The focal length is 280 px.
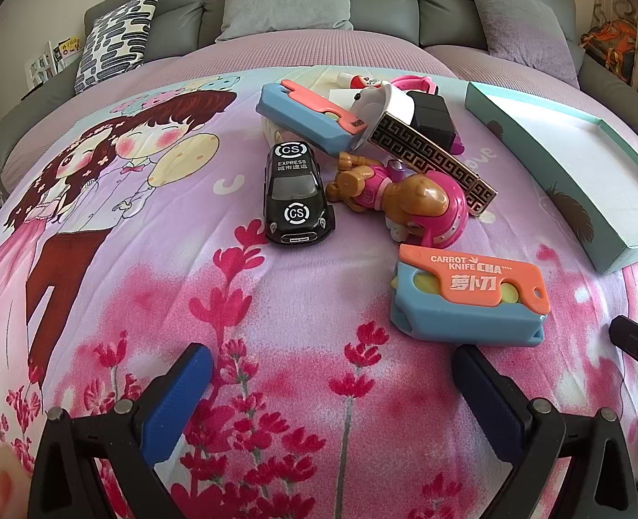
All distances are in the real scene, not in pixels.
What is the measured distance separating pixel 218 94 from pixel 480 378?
0.35m

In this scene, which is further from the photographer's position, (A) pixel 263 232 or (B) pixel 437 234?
(A) pixel 263 232

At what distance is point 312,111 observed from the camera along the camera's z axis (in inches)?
5.98

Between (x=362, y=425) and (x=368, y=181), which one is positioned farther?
(x=368, y=181)

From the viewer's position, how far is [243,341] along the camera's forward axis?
0.11 metres

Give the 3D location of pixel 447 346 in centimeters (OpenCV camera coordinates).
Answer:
(5.2, 3.5, 10.2)

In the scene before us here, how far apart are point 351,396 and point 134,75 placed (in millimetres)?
986

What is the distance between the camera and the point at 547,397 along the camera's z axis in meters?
0.08

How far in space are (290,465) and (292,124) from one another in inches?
6.58

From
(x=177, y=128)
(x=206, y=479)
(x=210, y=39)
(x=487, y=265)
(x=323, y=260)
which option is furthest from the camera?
(x=210, y=39)

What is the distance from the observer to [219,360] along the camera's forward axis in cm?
10.2

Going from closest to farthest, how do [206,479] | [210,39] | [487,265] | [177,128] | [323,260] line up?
1. [206,479]
2. [487,265]
3. [323,260]
4. [177,128]
5. [210,39]

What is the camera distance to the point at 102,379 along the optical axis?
94 millimetres

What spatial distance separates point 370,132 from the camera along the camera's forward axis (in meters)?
0.16

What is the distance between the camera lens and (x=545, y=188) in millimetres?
159

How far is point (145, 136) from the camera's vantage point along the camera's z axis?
22.6 cm

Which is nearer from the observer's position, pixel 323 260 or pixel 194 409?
pixel 194 409

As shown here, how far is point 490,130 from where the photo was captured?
215 millimetres

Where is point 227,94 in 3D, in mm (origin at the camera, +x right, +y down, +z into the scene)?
(-106, -187, 270)

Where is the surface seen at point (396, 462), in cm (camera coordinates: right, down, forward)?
(2.5, 6.9, 7.5)

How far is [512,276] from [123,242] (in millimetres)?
209

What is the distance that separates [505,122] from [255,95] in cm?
24.8
